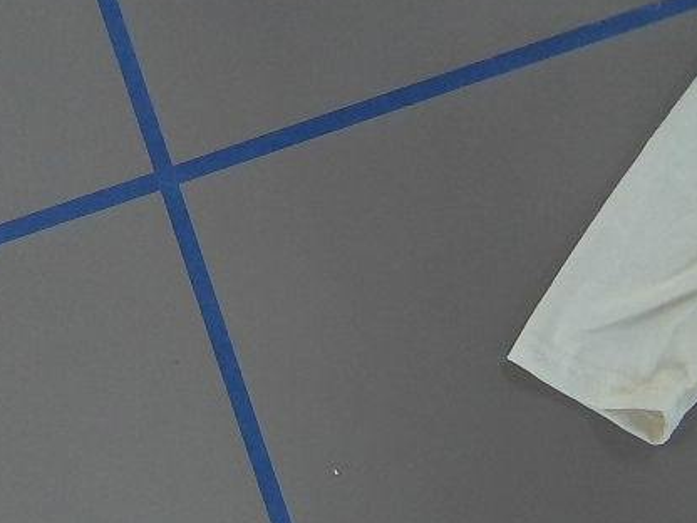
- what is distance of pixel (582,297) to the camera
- 15.7 in
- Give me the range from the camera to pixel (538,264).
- 16.0 in
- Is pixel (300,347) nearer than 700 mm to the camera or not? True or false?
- True
